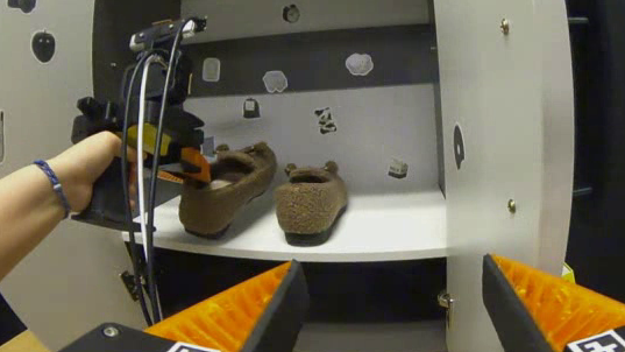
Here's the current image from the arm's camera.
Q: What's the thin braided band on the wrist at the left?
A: It looks like a bracelet.
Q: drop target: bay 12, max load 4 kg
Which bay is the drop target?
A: The drop target is bay 12.
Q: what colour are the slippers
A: They're brown.
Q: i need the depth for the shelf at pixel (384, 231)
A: 0.512 metres
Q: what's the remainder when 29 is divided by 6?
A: It's 5.
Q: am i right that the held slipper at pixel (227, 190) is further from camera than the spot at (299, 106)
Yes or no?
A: no
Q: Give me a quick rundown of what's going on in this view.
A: An open cabinet holds a pair of fuzzy slippers on a shelf, with stickers scattered over its inner walls. A hand on the left is holding a black gripper device with orange fingers up to one of the slippers. Another pair of orange gripper fingers shows at the bottom of the frame.
